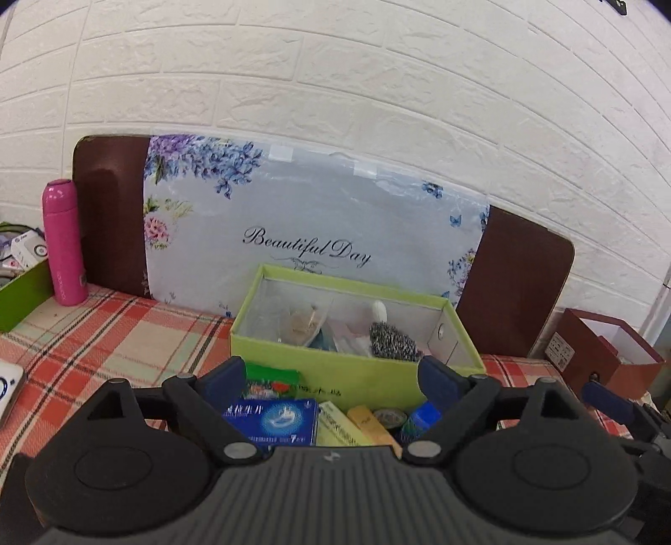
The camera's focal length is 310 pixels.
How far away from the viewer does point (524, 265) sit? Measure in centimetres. 43.1cm
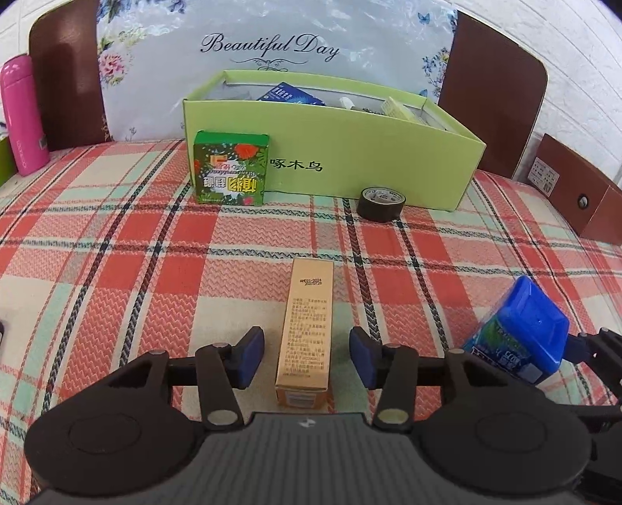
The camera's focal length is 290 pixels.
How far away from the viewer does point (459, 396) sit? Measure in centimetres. 6.3cm
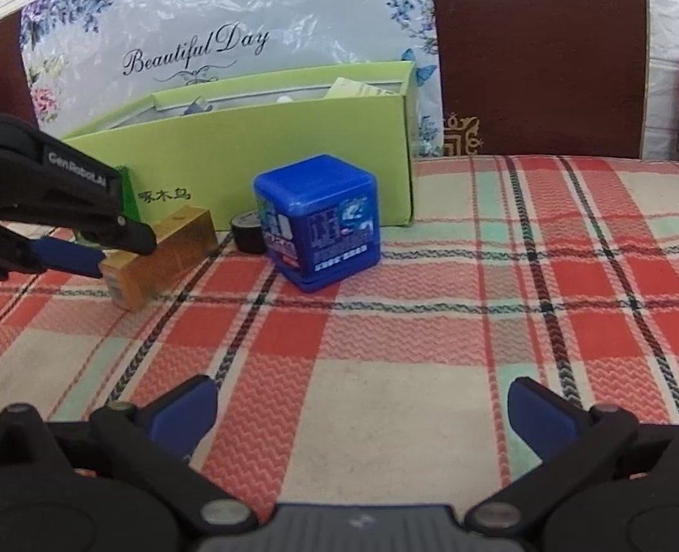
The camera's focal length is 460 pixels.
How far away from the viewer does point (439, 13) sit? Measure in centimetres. 36.0cm
